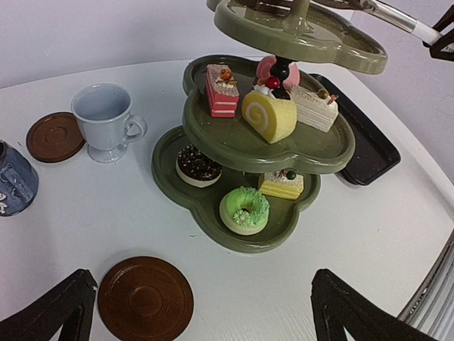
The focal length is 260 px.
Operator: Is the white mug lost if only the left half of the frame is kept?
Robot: No.
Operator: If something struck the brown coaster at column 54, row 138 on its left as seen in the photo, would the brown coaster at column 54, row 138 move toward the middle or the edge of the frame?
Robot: The middle.
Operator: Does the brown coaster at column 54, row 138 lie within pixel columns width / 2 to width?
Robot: No.
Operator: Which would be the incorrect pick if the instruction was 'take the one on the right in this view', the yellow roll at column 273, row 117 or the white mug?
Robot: The white mug.
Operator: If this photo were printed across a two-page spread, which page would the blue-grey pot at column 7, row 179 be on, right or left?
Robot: Left.
